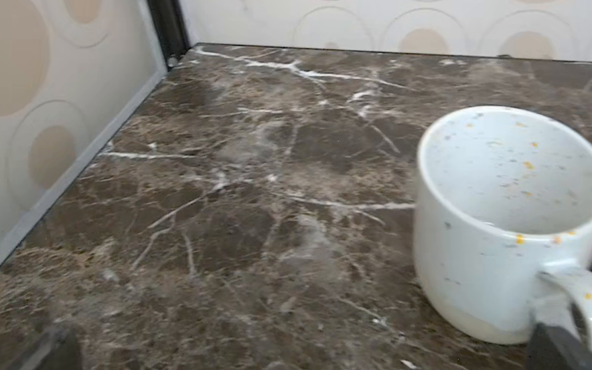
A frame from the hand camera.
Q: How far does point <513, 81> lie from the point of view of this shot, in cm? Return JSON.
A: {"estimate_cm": 42.8}
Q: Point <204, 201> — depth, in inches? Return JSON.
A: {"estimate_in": 14.4}
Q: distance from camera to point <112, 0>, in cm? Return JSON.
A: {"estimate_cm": 49.2}
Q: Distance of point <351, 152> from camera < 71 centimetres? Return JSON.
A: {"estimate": true}
